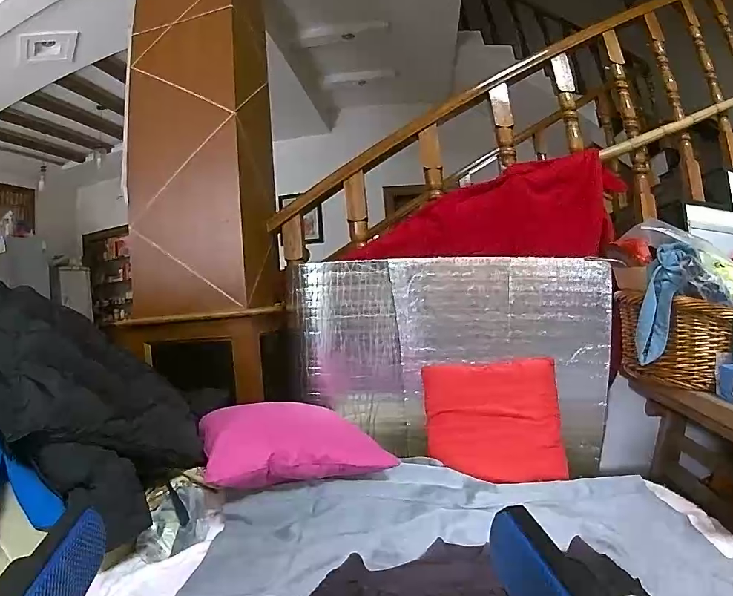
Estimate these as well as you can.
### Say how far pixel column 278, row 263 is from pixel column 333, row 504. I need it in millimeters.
Best guess: 859 millimeters.

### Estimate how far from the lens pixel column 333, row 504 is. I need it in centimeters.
It's about 87.0 centimeters away.

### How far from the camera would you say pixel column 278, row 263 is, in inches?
It's about 58.9 inches away.

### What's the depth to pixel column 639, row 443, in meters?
It's 1.287 meters away.

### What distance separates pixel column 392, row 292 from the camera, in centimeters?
Looks like 136.2 centimeters.

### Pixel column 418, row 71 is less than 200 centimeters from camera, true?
no

